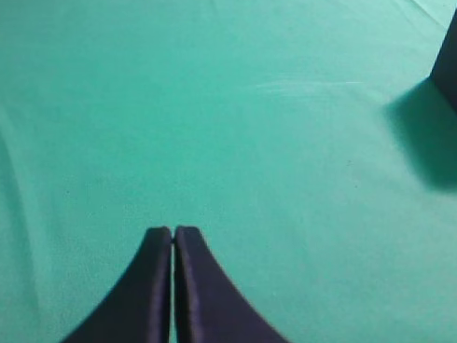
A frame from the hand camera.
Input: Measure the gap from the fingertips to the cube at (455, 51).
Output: 328 mm
